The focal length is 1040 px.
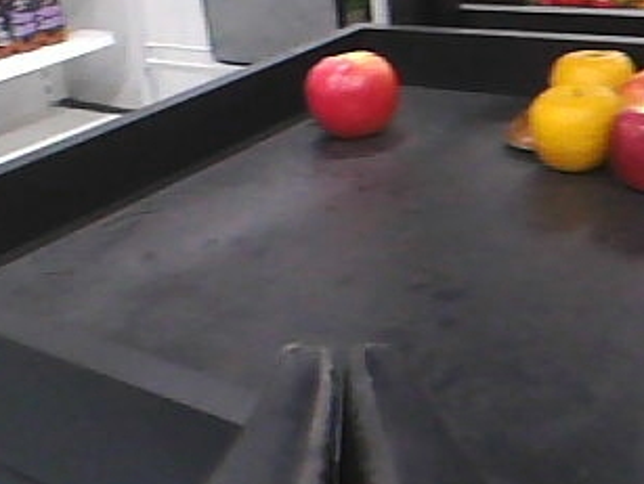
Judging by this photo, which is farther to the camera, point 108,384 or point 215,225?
point 215,225

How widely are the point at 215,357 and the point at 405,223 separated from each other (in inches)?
9.29

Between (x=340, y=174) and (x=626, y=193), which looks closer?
(x=626, y=193)

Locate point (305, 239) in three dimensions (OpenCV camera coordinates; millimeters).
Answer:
(-12, -1, 841)

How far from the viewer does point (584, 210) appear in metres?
0.83

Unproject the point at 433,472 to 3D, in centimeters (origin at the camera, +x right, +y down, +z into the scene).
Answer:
(1.0, 2.0, 9.0)

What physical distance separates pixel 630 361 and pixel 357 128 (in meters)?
0.48

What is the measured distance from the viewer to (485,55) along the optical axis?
113.8 centimetres

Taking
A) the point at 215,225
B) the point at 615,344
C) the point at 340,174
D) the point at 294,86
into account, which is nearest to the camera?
the point at 615,344

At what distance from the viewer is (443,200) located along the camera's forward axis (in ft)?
2.91

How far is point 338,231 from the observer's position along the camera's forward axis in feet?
2.78

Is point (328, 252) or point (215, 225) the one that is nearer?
point (328, 252)

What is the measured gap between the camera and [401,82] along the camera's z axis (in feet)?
4.01

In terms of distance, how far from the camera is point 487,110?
1.10m

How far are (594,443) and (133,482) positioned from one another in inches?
9.72

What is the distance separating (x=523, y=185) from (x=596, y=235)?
12.2cm

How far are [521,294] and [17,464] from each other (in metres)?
0.34

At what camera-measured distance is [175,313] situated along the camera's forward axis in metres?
0.75

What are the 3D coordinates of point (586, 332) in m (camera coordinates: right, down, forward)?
(0.169, 0.057, 0.660)

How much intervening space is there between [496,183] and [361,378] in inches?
32.14

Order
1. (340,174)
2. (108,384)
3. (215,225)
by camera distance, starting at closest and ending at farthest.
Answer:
(108,384)
(215,225)
(340,174)

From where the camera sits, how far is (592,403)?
58.9 cm

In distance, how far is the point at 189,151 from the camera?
1.03 m
